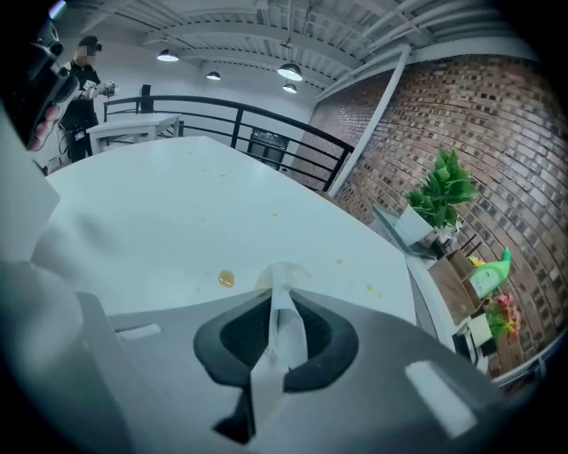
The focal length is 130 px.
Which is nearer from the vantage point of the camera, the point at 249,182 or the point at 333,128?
the point at 249,182

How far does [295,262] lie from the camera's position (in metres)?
0.155

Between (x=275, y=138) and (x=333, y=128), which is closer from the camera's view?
(x=333, y=128)

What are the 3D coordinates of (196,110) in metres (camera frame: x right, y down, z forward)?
(-2.989, -3.883, 3.391)

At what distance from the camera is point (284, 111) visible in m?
4.483

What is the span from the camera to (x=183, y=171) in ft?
0.715

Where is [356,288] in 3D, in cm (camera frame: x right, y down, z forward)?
(9.7, 8.8, 15.1)

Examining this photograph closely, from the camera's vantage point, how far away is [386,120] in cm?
104.1

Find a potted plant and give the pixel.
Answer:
(444, 191)

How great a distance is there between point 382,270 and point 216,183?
13.22 inches

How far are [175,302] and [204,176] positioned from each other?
0.217 metres

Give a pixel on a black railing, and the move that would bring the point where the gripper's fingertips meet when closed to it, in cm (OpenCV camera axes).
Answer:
[257,120], offset (-95.2, -405.7, 441.6)

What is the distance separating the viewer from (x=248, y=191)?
0.764 feet

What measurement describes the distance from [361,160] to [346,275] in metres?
1.729

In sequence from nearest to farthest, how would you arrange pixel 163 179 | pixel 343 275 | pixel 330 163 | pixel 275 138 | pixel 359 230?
pixel 343 275, pixel 163 179, pixel 359 230, pixel 330 163, pixel 275 138

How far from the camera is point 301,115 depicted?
4.703m

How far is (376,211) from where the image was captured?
419 millimetres

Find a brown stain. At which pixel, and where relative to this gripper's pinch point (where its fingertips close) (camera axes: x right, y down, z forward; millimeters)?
(227, 279), offset (-44, 2, 8)

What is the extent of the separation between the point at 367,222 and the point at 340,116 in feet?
7.896

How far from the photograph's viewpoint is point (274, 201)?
237mm
